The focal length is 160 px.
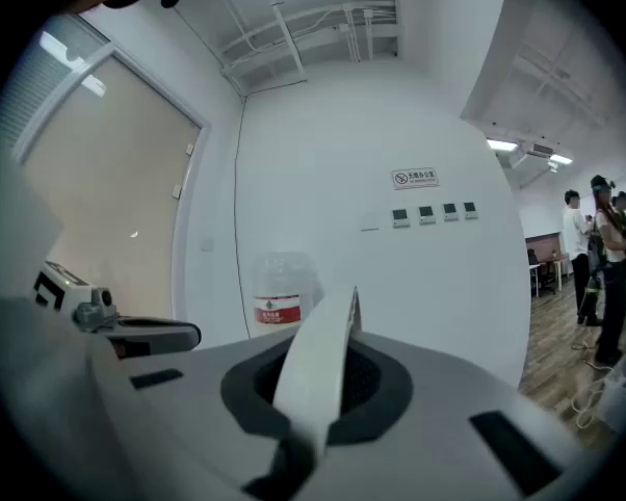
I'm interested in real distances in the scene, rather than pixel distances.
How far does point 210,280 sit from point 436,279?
4.206 ft

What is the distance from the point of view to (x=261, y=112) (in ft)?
3.650

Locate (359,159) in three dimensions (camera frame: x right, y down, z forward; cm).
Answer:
(25.6, -51.0, 78.1)

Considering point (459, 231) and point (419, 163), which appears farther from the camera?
point (419, 163)

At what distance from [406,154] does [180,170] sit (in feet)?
4.524

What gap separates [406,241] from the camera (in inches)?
25.99

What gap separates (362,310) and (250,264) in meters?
0.656

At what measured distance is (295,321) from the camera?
21.26 inches

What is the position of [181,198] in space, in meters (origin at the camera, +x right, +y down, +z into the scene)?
(-0.817, -0.322, 0.786)

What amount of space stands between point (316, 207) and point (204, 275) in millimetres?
819

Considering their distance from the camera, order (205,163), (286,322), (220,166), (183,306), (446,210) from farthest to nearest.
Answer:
(220,166), (205,163), (183,306), (446,210), (286,322)

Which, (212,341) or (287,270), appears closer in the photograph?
(287,270)

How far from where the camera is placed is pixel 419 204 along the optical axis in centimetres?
65.9

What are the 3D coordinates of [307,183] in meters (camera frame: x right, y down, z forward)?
(-0.034, -0.382, 0.849)

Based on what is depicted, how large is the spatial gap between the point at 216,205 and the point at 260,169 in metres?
0.422

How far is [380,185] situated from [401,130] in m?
0.442

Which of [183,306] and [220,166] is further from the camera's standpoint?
[220,166]

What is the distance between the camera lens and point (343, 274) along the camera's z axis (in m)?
0.724

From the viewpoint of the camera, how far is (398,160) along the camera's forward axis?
2.344 ft

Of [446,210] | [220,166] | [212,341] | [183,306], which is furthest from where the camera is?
[220,166]

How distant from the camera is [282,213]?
0.865 m

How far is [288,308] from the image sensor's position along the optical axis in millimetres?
536

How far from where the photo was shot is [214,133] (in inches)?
39.13
